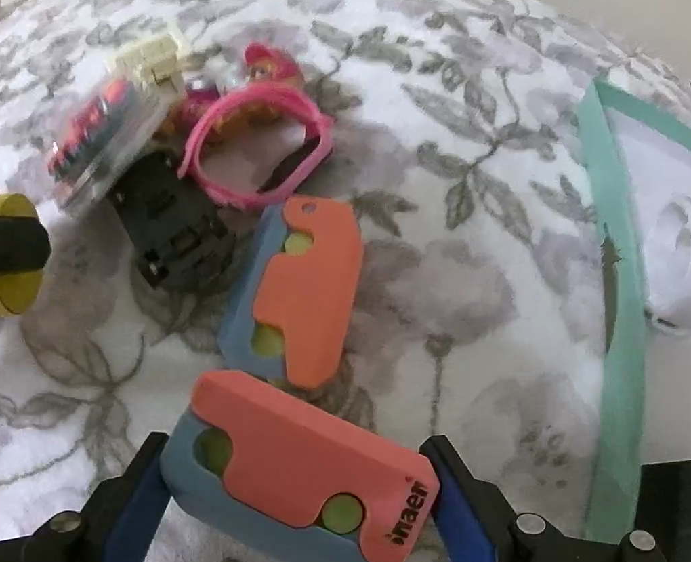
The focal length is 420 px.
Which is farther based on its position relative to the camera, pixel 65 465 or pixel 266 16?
pixel 266 16

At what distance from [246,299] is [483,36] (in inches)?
10.39

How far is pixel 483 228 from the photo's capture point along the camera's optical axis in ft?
0.579

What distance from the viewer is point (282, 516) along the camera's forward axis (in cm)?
8.6

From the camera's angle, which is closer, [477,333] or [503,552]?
[503,552]

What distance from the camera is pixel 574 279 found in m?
0.167

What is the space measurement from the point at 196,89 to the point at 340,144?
0.076 meters

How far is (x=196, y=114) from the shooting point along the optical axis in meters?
0.175

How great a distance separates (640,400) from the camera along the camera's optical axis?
11.1cm

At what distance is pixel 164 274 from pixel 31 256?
0.049m

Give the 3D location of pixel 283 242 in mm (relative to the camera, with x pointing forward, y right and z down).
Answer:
(147, -22, -14)

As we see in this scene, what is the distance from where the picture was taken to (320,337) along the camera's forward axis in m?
0.129

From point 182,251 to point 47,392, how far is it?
84mm

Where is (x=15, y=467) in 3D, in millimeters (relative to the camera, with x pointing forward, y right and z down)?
(116, -132, 73)

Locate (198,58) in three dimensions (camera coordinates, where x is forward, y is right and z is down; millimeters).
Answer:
(237, -91, -151)

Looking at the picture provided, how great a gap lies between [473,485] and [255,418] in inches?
2.10

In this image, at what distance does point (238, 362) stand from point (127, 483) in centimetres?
5.7

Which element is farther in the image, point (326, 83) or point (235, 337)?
point (326, 83)

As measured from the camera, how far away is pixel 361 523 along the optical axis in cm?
8.4

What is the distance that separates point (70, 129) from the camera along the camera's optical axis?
0.444ft

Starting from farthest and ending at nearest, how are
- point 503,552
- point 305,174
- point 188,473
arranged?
point 305,174 > point 188,473 > point 503,552

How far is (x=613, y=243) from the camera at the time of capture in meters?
0.158

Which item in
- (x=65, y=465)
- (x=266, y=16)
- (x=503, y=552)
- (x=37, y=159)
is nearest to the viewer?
(x=503, y=552)
